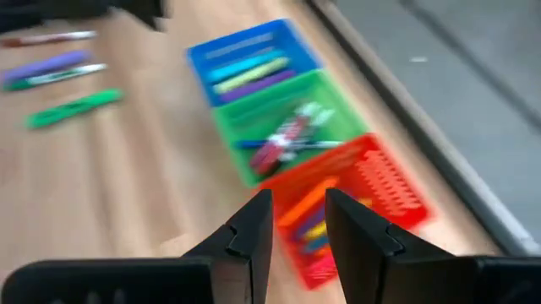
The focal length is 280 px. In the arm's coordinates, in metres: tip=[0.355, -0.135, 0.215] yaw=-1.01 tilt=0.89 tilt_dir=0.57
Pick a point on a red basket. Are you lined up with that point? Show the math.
Red basket: pixel (357, 167)
Where the gripper would land if it went straight down: (287, 272)
Offset right in the picture ≈ 0.092 m
Offset up in the picture ≈ 0.124 m
Picture right, in the arm's axes = (cos(yaw), sin(yaw)) = (cos(-1.01), sin(-1.01)) = (0.532, -0.847)
Picture up, in the arm's axes = (-sin(yaw), cos(yaw)) = (0.847, 0.532)
Move = offset right × picture right + offset up × picture up = 0.092 × (0.532, -0.847) + 0.124 × (0.847, 0.532) = (0.154, -0.012) m
Goal = tip + move = (0.355, -0.135) + (0.154, -0.012) = (0.509, -0.147) m
Distance to move = √(0.154² + (-0.012)²) = 0.154 m
Lined up (within 0.02 m)? 0.154 ≥ 0.02, so no
